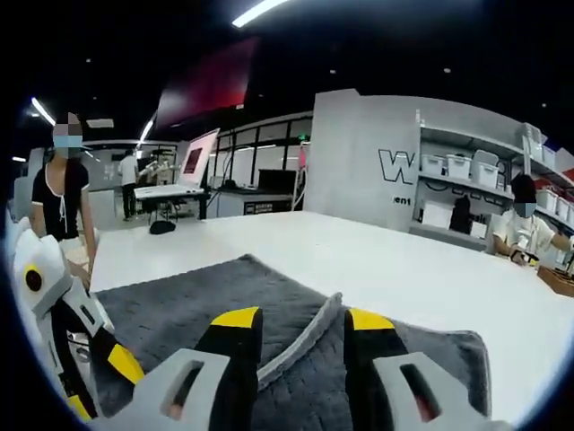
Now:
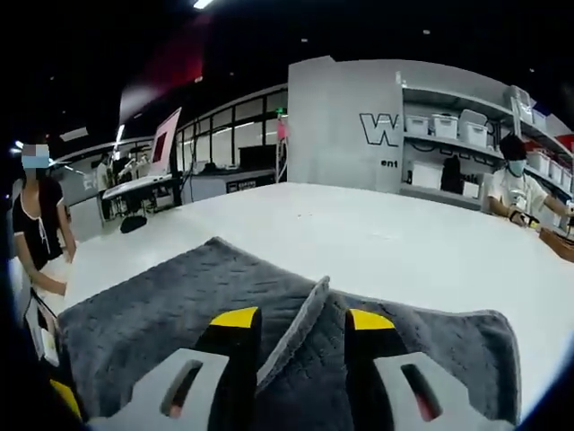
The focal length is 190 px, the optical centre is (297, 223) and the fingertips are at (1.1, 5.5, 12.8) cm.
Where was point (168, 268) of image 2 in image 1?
[205, 273]
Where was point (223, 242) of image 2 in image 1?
[255, 259]
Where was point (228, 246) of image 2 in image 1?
[259, 263]
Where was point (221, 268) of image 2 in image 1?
[255, 279]
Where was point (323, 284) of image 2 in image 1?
[336, 297]
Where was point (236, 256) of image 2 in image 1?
[267, 272]
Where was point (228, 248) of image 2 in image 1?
[259, 264]
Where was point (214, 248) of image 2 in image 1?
[248, 263]
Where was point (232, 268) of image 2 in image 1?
[265, 280]
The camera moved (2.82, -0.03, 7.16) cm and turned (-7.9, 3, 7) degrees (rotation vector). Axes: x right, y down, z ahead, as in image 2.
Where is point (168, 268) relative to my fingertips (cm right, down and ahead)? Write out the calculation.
Same point in image 1: (205, 273)
Lens distortion: too large to triangulate
Depth by eye ≈ 23.8 cm
Right of the camera ≈ -19.9 cm
Down from the camera ≈ 6.8 cm
Offset = (right, down, depth) - fingertips = (-19.9, 6.8, 23.8) - (1.1, 5.5, 12.8) = (-21.0, 1.3, 11.0) cm
Would closing now pinch that exact spot? no
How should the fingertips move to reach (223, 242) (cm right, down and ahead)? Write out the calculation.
Same point in image 1: (255, 259)
Lens distortion: too large to triangulate
Depth by eye ≈ 30.5 cm
Right of the camera ≈ -12.5 cm
Down from the camera ≈ 3.3 cm
Offset = (right, down, depth) - fingertips = (-12.5, 3.3, 30.5) - (1.1, 5.5, 12.8) = (-13.6, -2.2, 17.7) cm
Would closing now pinch that exact spot? no
